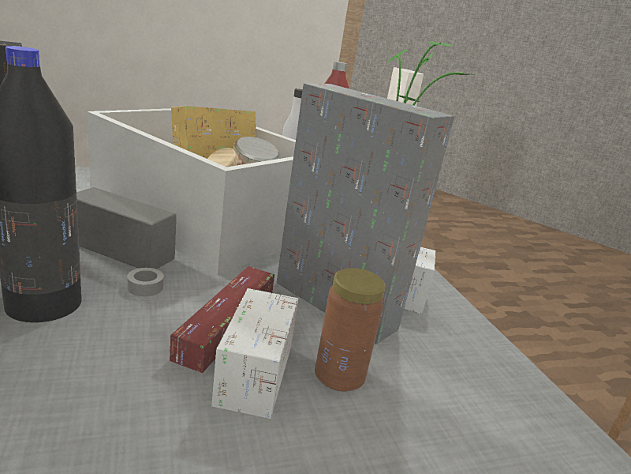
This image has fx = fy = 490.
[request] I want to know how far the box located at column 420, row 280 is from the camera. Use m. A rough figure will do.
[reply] 0.73 metres
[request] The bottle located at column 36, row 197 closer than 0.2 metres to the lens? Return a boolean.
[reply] false
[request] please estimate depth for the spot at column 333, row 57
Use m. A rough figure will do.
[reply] 1.40 metres
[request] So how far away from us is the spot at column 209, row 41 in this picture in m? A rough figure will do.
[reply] 1.29 metres
